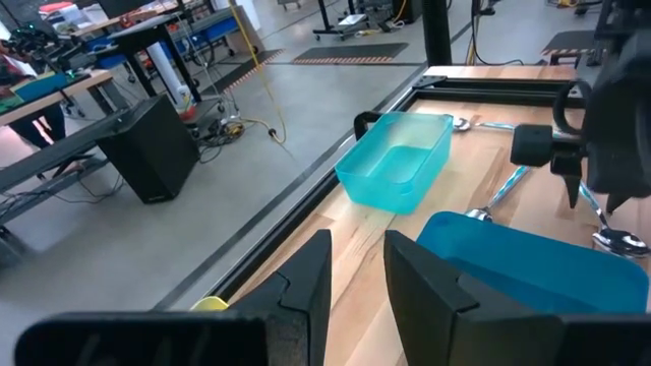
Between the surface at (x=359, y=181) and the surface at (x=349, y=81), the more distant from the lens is the surface at (x=349, y=81).
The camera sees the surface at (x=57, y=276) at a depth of 6.6 ft.
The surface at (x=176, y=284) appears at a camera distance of 5.5 ft.
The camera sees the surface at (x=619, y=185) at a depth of 0.9 ft.
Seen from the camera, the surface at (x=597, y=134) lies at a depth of 0.9 ft.
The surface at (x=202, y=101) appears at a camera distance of 11.4 ft.
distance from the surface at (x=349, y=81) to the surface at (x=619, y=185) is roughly 10.2 ft
